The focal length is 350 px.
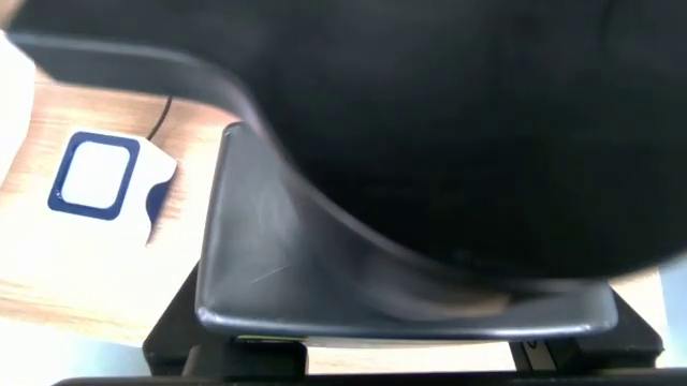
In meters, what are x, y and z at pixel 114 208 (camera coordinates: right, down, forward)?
(-0.245, 0.017, 0.379)

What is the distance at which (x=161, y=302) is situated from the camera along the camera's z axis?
0.381m

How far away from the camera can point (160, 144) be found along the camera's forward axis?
0.454 m

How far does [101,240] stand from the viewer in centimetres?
40.9

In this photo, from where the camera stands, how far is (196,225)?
1.355 ft

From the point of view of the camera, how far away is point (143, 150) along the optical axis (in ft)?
1.318

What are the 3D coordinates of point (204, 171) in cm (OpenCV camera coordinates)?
(-17.0, -2.7, 43.9)

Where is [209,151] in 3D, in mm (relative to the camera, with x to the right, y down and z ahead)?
(-167, -53, 449)

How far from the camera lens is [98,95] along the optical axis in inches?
19.08

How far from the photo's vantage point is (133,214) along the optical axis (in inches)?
15.59

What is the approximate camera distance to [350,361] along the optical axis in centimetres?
35.4

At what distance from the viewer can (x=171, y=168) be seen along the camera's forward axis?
1.428 ft
